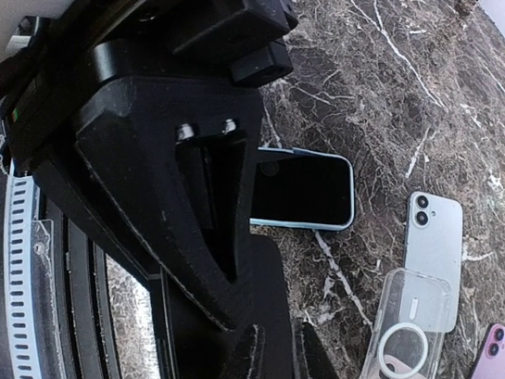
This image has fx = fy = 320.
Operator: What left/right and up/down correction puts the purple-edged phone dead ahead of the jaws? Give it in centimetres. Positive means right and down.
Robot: [+25.3, +19.7]
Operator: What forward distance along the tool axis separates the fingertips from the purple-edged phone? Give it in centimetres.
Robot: 8.9
